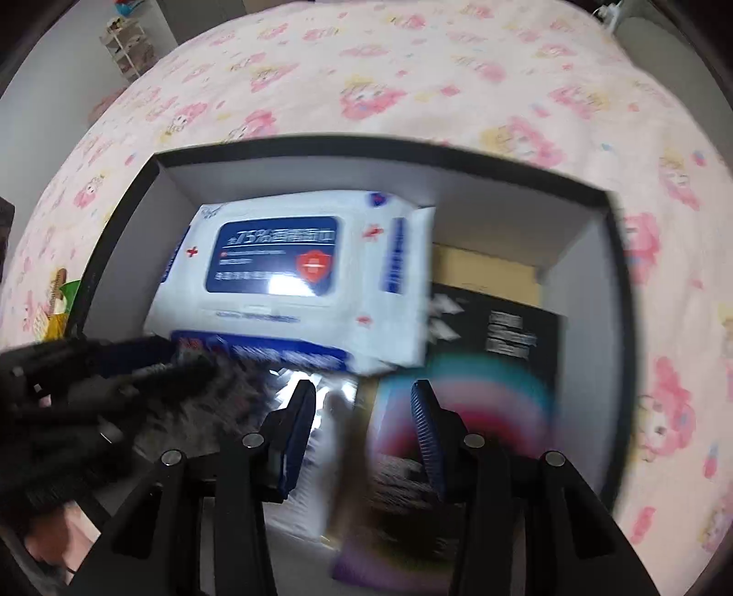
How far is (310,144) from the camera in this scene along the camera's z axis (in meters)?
0.124

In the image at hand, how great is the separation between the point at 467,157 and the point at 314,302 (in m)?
0.101

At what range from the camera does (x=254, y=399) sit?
148 mm

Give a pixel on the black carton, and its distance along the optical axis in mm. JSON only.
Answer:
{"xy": [500, 330], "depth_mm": 144}

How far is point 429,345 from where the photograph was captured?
145 millimetres

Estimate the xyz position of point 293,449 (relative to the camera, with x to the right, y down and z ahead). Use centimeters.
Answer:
(-2.2, 4.3, 8.1)

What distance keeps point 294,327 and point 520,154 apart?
0.272 metres

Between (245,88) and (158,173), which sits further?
(245,88)

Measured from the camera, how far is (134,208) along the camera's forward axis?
144mm

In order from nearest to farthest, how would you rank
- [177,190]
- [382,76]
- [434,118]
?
[177,190]
[434,118]
[382,76]

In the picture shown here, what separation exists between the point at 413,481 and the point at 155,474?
11.8 centimetres

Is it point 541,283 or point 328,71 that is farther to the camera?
point 328,71

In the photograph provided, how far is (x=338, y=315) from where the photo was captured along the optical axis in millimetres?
133

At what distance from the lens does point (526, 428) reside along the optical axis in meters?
0.128

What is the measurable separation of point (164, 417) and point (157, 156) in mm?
189

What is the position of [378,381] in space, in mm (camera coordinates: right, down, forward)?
(8, 36, 145)

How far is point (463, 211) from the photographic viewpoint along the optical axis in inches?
5.75

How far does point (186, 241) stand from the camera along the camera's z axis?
6.30 inches
